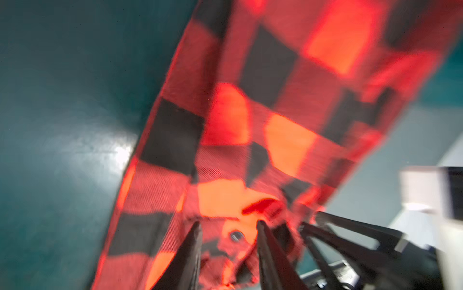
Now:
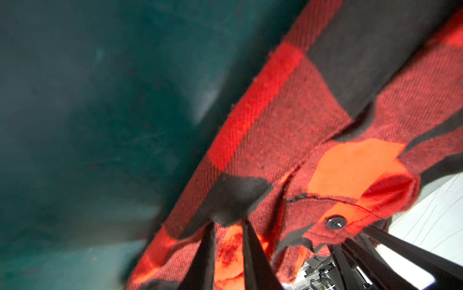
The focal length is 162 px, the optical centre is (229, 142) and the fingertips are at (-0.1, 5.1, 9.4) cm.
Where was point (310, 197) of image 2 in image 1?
[204, 218]
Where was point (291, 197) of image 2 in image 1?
[190, 220]
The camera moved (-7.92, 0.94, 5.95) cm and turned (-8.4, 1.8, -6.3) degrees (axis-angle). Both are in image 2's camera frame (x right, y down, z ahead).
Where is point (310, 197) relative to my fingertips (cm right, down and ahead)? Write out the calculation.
In image 1: (204, 218)
Lens distortion: small
With the camera's turn undone = (204, 218) rotated by (8.4, -1.8, 6.3) degrees = (194, 188)
Shift in x = 194 − 310 = -116 px
Pixels from centre = 194 − 229 = -35 px
Depth = (focal length × move right − pixels from centre × move ahead) ÷ shift = (162 × (-7.92) − (-35) × 5.95) ÷ (-116) = (-1283.04 − (-208.25)) ÷ (-116) = -1074.79 ÷ (-116) = 9.3 cm
Right of the camera ≈ 4.6 cm
Down from the camera ≈ 2.9 cm
From the fingertips = (right, down, depth) − fingertips = (4.6, 2.9, 9.3) − (-0.1, 5.1, 9.4) = (4.7, -2.2, -0.1) cm
Is that point where the fingertips would close? no
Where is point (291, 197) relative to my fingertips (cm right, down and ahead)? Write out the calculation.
In image 1: (190, 220)
Lens distortion: small
With the camera's turn undone = (190, 220) rotated by (8.4, -1.8, 6.3) degrees = (180, 188)
Shift in x = 180 − 291 = -111 px
Pixels from centre = 180 − 229 = -49 px
Depth = (focal length × move right − pixels from centre × move ahead) ÷ shift = (162 × (-7.92) − (-49) × 5.95) ÷ (-111) = (-1283.04 − (-291.55)) ÷ (-111) = -991.49 ÷ (-111) = 8.9 cm
Right of the camera ≈ 3.4 cm
Down from the camera ≈ 2.8 cm
From the fingertips = (right, down, depth) − fingertips = (3.4, 2.8, 8.9) − (-0.1, 5.1, 9.4) = (3.5, -2.3, -0.5) cm
Is that point where the fingertips would close? no
